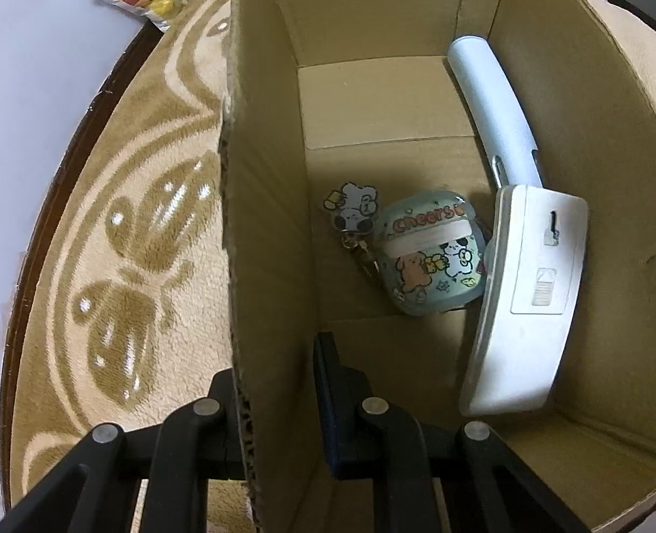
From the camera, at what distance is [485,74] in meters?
0.154

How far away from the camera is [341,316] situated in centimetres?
17.0

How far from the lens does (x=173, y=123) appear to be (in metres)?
0.236

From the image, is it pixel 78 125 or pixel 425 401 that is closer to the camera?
pixel 425 401

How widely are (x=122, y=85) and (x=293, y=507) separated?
1207 mm

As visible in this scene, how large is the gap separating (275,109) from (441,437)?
128 mm

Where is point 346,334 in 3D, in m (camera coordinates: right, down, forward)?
(0.010, 0.034, 0.168)

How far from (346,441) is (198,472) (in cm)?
3.5

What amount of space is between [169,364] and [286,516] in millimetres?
141

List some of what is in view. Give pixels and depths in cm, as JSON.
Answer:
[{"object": "tan patterned carpet", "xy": [121, 240], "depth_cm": 22.1}, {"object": "charm", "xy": [350, 213], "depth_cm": 17.7}, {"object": "small cartoon-printed case", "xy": [428, 256], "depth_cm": 14.6}, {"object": "pale blue handle", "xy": [495, 108], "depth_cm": 15.2}]

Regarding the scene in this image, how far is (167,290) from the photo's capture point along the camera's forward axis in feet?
0.658

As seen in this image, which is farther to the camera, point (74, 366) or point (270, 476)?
point (74, 366)

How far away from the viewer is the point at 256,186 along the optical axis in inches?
3.65

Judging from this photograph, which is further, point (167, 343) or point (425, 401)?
point (167, 343)

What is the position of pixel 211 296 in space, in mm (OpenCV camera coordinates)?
(-69, 19, 192)

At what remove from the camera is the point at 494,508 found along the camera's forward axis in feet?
0.155

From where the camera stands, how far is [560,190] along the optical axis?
0.140 meters

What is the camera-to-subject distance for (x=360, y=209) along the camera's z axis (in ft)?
0.580
